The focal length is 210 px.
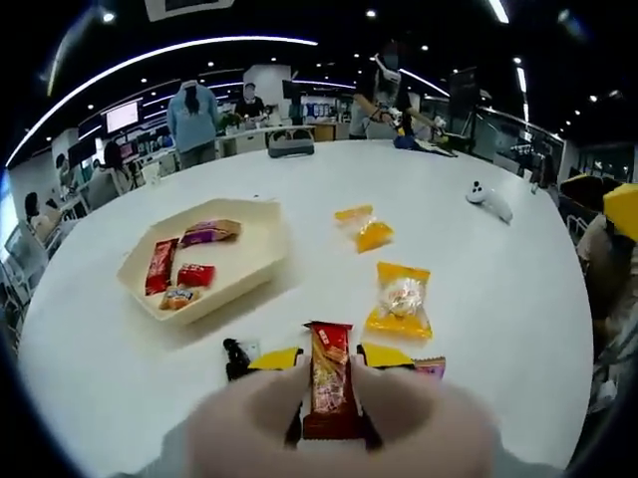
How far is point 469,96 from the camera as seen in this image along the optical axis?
106.0 cm

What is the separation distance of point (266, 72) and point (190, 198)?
5.560 m

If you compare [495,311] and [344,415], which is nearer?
[344,415]

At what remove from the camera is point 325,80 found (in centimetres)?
438.7

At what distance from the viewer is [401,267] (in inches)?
7.32

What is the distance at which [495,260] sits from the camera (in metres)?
0.217

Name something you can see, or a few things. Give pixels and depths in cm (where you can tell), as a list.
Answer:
- red snack bar [329,376]: 10.8 cm
- tray [255,262]

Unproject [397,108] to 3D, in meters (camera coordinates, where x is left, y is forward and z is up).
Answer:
(-0.520, 1.231, 1.012)

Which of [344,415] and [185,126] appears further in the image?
[185,126]

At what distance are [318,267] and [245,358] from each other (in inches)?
4.55

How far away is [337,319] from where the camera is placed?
0.161 meters

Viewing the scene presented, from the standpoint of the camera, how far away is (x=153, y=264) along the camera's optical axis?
18.1 centimetres

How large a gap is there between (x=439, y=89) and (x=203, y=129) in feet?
18.210

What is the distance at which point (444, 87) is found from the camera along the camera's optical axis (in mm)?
3746

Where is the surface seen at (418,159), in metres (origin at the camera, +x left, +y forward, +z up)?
(-0.369, 0.736, 0.348)

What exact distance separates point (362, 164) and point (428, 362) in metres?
0.573

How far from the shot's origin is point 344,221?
27.1 cm

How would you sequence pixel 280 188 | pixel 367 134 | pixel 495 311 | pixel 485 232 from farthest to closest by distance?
pixel 367 134, pixel 280 188, pixel 485 232, pixel 495 311
